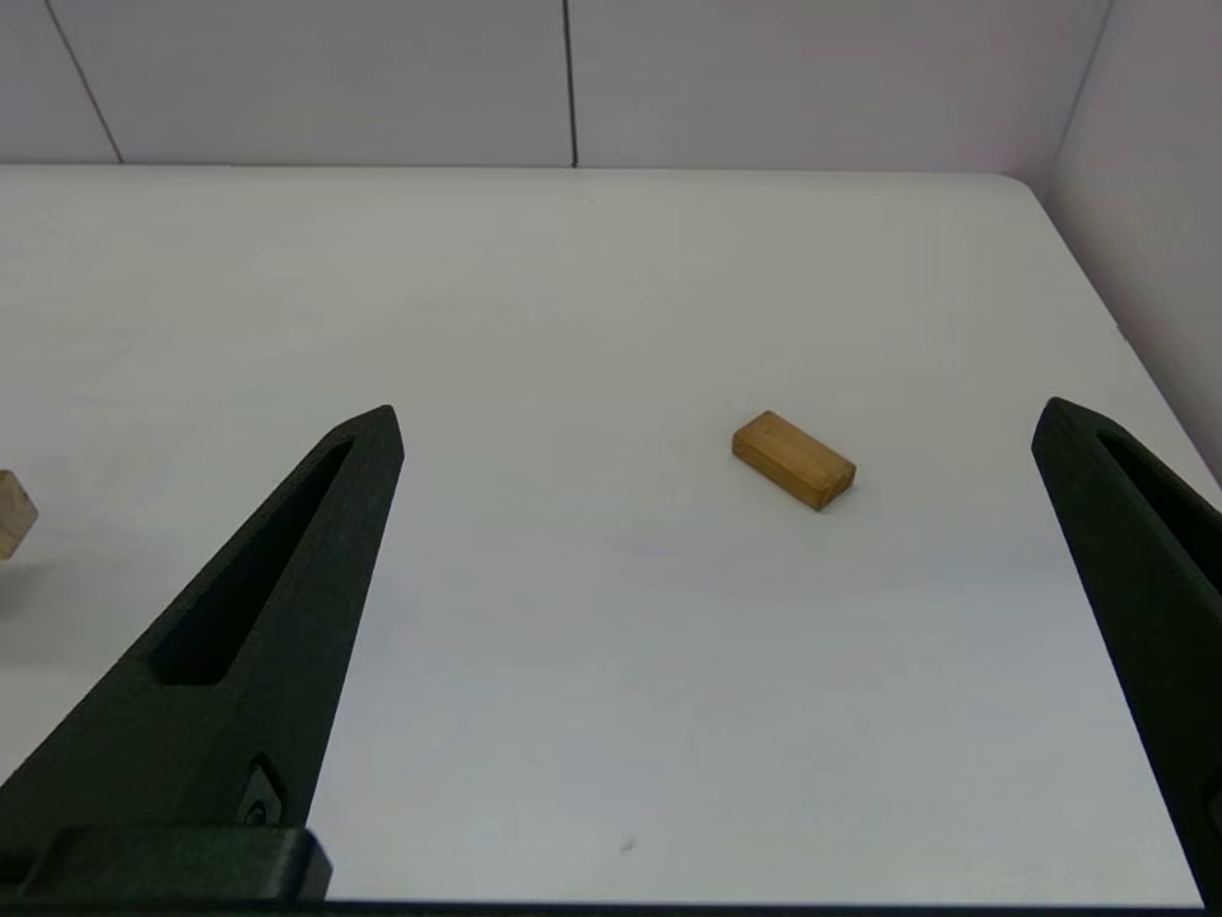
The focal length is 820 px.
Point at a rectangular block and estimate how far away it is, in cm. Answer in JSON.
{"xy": [798, 462], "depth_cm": 39.3}
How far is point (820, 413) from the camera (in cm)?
44.2
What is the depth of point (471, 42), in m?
0.619
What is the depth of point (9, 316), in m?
0.528
